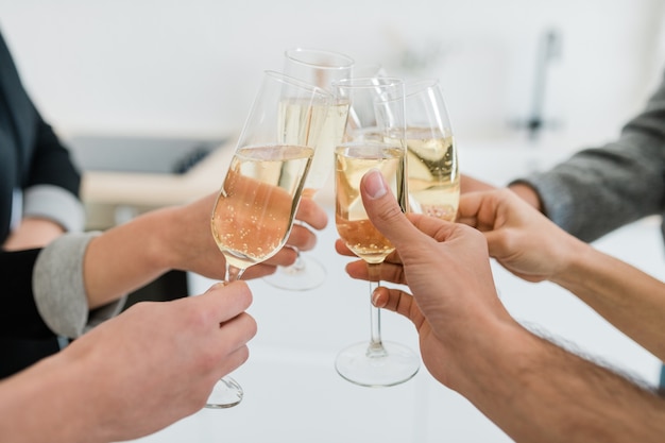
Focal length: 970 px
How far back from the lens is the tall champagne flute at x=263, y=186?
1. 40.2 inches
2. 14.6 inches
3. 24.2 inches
3
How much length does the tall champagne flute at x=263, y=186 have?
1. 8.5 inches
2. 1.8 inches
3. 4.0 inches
1
